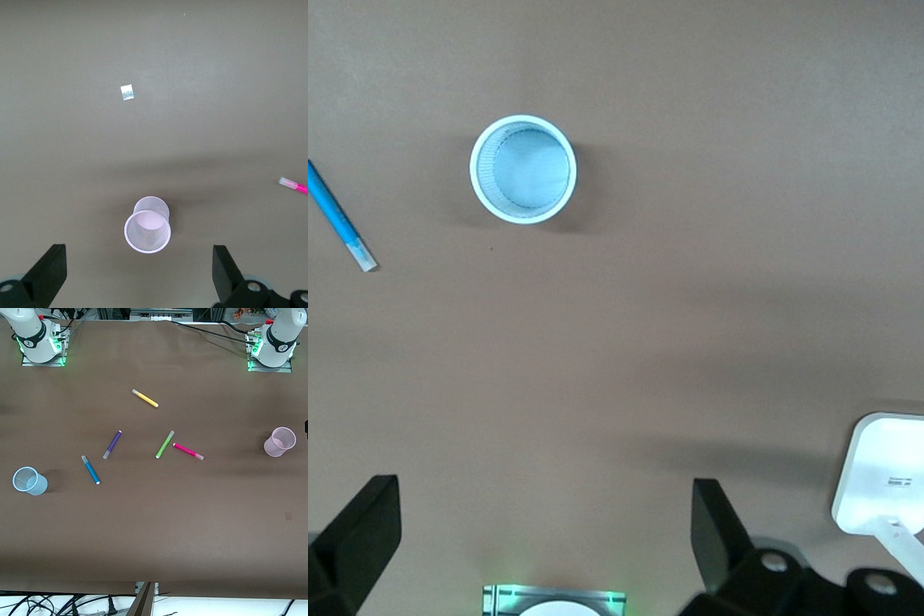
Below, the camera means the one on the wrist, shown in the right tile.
The hand-frame displacement from the fingertips to the pale blue cup at x=524, y=171 is 48 millimetres to the left, 161 millimetres up and 370 millimetres forward.
